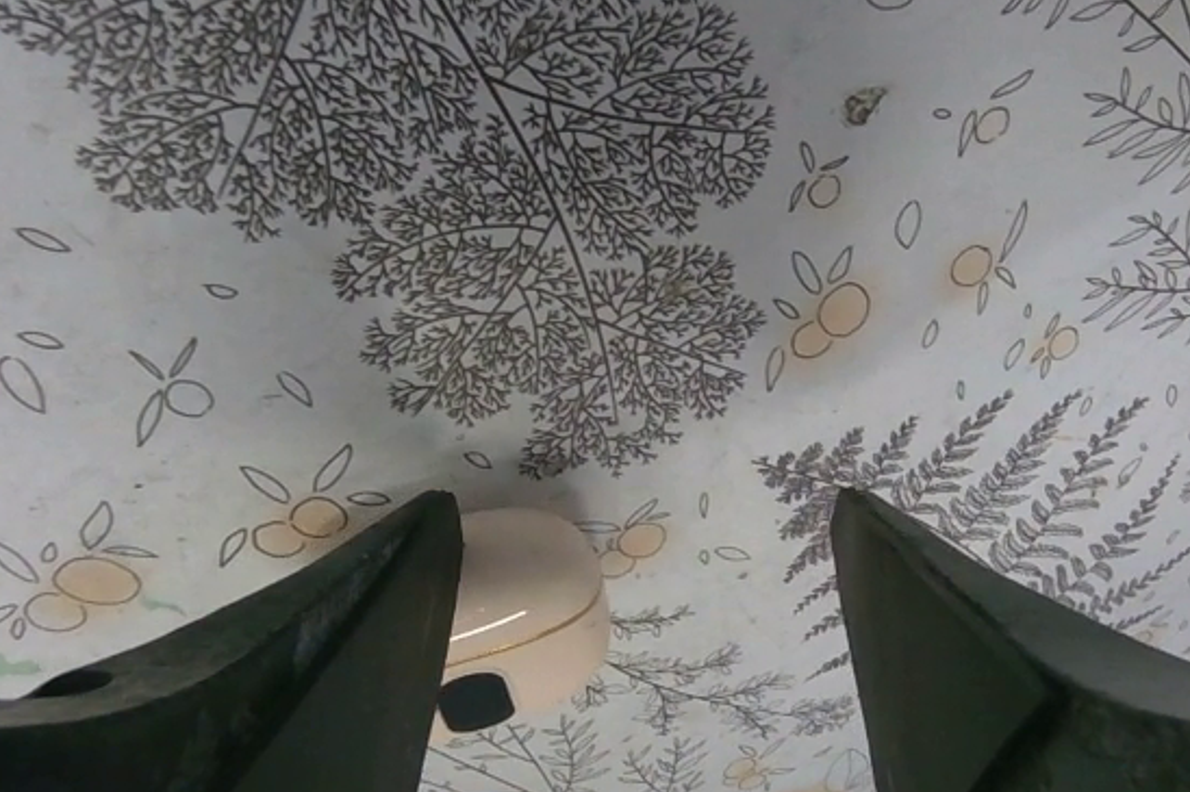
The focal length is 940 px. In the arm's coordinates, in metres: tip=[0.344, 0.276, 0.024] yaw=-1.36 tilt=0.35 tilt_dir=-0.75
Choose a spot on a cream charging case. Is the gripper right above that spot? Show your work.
Cream charging case: at (528, 636)
Where the gripper would land: (613, 429)
Offset right in the image ≈ -0.021 m
Offset up in the image ≈ -0.017 m
Image right, in the arm's axes = (cos(yaw), sin(yaw)) = (cos(-1.36), sin(-1.36)) = (0.209, -0.978)
Image up, in the arm's axes = (-sin(yaw), cos(yaw)) = (0.978, 0.209)
Move = offset right × image right + offset up × image up = -0.021 × (0.209, -0.978) + (-0.017) × (0.978, 0.209) = (-0.021, 0.017) m
New position = tip + move = (0.344, 0.276) + (-0.021, 0.017) = (0.323, 0.293) m
Distance to move = √((-0.021)² + 0.017²) = 0.027 m
Lined up (within 0.02 m)? 0.027 ≥ 0.02, so no
